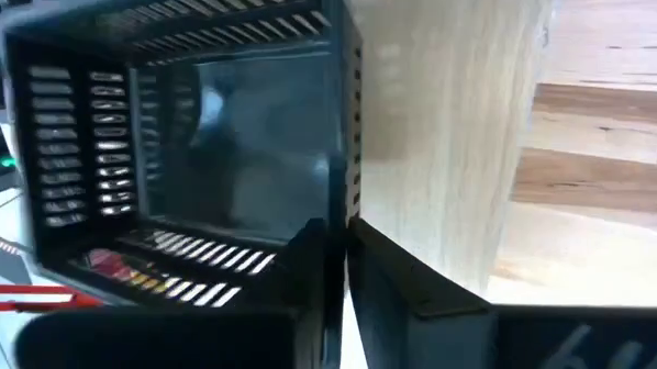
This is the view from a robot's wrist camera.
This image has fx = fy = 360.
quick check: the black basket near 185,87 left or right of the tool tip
left
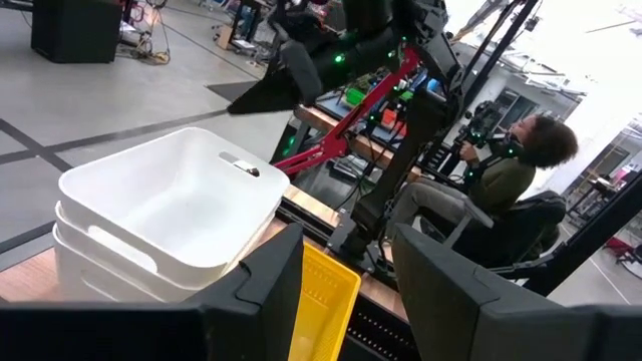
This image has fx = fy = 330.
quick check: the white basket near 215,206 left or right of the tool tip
left
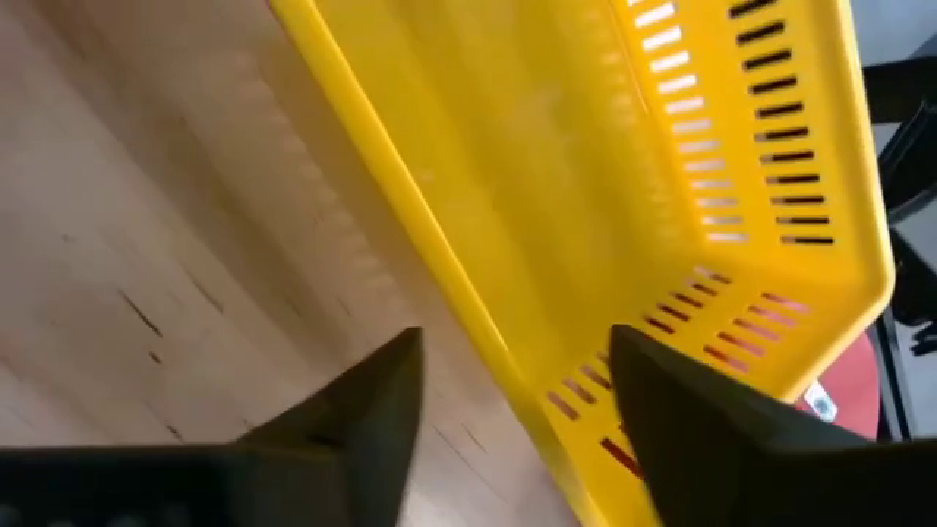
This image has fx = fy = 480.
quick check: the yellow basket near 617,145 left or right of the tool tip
right
